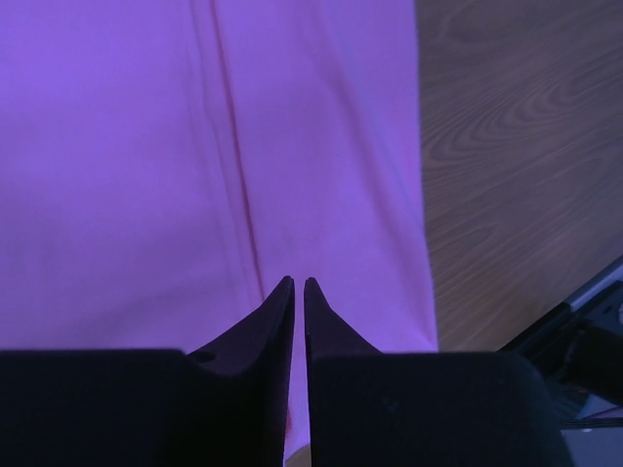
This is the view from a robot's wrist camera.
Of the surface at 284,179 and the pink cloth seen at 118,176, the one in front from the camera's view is the pink cloth seen at 118,176.
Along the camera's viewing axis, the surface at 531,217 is 32 centimeters out.
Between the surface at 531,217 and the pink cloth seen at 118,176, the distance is 31 centimeters.
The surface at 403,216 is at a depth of 24 centimeters.
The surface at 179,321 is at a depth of 19 centimeters.
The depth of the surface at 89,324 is 17 centimeters.
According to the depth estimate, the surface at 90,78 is 16 centimeters from the camera.
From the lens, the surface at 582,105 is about 32 centimeters away.
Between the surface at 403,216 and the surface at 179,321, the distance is 15 centimeters.
